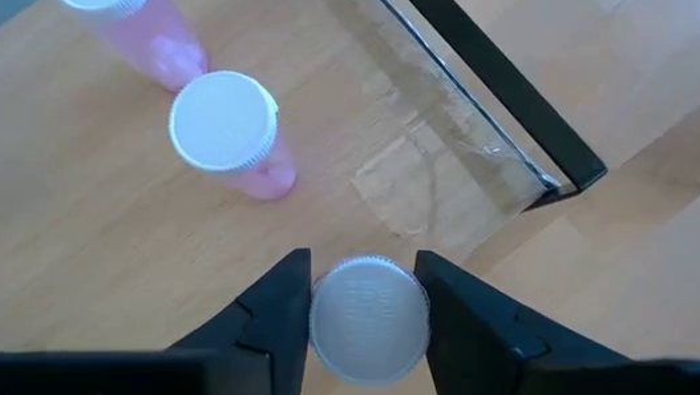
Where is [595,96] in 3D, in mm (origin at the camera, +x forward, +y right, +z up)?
(324, 180, 74)

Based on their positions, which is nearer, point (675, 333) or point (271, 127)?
point (271, 127)

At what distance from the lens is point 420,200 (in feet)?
0.537

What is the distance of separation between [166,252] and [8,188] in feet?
0.240

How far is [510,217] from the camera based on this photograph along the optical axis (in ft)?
0.532

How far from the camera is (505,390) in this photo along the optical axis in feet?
0.217

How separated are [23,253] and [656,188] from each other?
1.236 ft

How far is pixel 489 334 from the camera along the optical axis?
70 millimetres

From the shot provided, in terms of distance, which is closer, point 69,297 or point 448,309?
point 448,309

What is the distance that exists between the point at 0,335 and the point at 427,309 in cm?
16.5

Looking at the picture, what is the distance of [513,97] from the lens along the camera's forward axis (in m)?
0.135

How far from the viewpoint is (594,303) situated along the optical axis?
0.979 ft

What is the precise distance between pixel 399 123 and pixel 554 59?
221 millimetres

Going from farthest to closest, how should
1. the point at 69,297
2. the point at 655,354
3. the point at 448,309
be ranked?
the point at 655,354
the point at 69,297
the point at 448,309

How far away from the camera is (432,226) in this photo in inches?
6.38

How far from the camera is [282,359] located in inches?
3.07

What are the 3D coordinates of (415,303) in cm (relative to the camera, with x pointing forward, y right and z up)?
(9.2, 1.4, -2.2)
